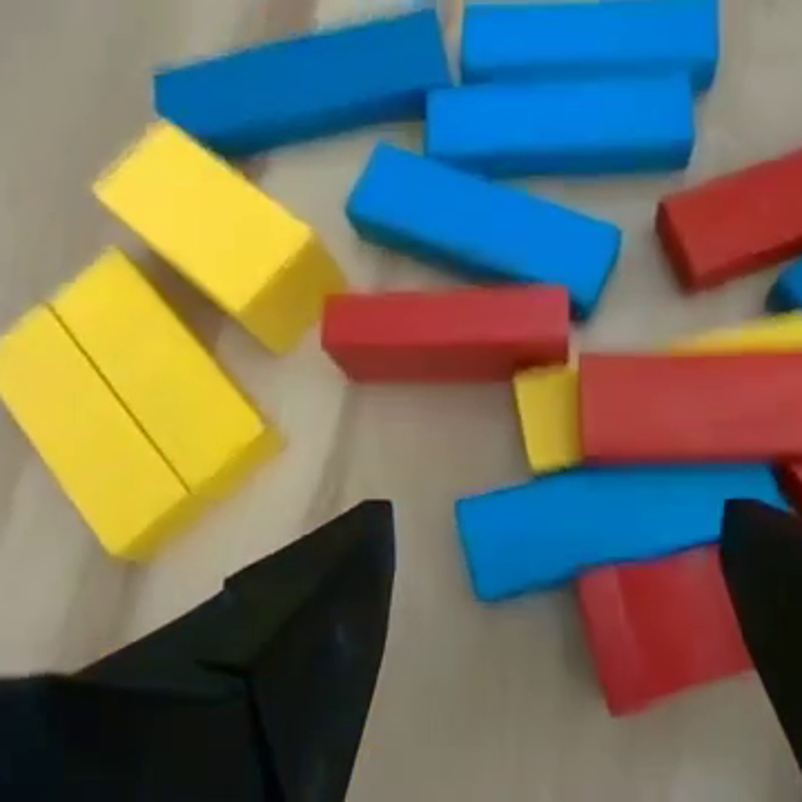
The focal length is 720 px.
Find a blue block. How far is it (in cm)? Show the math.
Location: (341, 79)
Opposite edges: (168, 119), (444, 58)
Apparent size = √((444 − 168)² + (119 − 58)²) = 283 px
Actual size ≈ 8.6 cm
Distance = focal length × actual size / apparent size = 720 × 8.6 / 283 = 21.9 cm
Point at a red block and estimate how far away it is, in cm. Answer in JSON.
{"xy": [763, 212], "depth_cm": 19.0}
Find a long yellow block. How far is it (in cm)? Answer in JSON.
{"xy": [783, 333], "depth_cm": 18.0}
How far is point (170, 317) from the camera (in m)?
0.197
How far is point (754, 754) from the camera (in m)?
0.167
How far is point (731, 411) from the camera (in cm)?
16.4
